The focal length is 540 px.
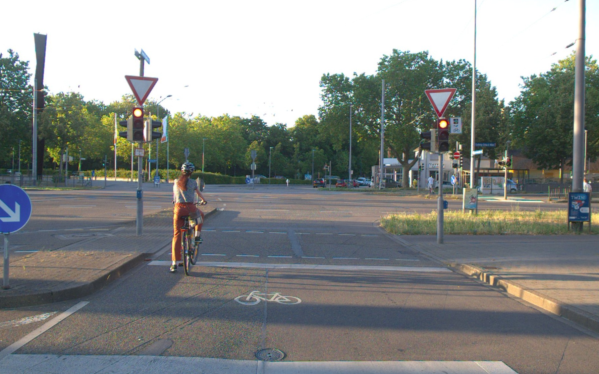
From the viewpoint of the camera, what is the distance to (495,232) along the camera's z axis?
54.5 ft

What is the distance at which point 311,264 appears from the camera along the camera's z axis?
33.6 ft

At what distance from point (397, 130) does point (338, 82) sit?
9.08 m

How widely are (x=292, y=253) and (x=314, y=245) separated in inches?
67.9

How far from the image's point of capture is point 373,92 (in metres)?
66.8

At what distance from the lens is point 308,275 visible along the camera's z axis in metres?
9.02

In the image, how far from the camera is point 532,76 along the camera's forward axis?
243ft

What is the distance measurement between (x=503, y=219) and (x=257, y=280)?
46.6ft

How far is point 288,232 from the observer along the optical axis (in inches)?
627

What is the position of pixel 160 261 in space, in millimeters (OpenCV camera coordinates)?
(-2565, 1320, 10002)

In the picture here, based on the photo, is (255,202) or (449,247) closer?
(449,247)

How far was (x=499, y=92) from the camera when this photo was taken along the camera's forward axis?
5976 cm

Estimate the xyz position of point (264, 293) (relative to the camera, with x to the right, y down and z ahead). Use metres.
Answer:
(-0.50, 1.43, 7.65)

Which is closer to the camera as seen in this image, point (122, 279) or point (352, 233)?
point (122, 279)

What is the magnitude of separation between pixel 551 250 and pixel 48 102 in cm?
7543

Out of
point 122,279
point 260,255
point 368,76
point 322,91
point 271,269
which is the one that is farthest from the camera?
point 368,76

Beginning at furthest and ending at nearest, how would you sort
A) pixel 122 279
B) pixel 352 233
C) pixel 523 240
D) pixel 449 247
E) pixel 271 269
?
pixel 352 233
pixel 523 240
pixel 449 247
pixel 271 269
pixel 122 279

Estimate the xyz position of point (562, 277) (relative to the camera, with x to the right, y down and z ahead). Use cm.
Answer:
(411, 135, 849)

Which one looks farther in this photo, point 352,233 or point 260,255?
point 352,233

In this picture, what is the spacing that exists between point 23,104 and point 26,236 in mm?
64499

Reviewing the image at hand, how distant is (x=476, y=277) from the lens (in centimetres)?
932

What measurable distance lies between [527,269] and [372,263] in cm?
280

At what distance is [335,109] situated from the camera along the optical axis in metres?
66.4
